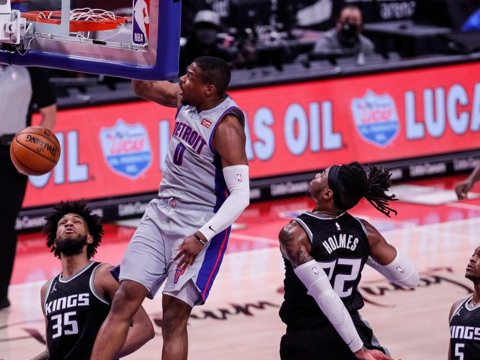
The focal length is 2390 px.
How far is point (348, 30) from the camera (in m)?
31.613
